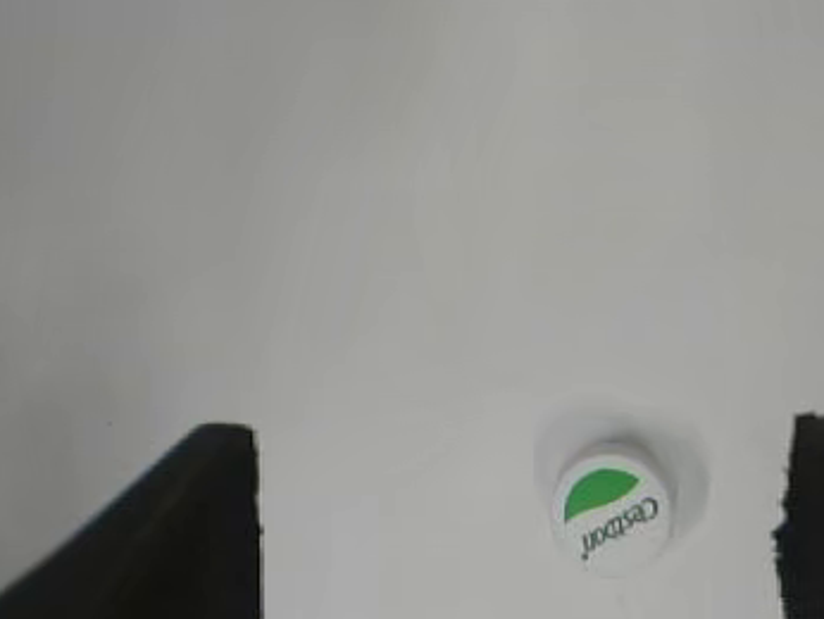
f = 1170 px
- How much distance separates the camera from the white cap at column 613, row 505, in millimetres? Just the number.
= 293
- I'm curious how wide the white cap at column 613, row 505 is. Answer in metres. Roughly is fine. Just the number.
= 0.03
